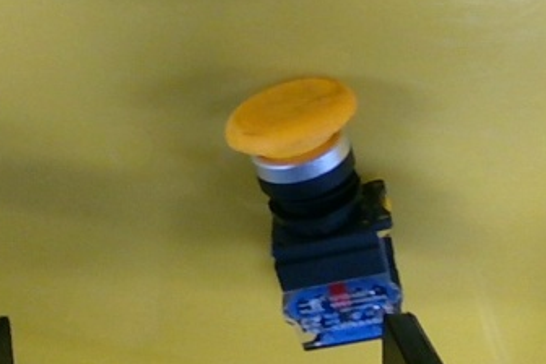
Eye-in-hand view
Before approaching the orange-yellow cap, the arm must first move 2.5 centimeters to the right and 5.2 centimeters up.
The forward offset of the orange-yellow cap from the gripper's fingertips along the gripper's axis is 1.4 centimeters.
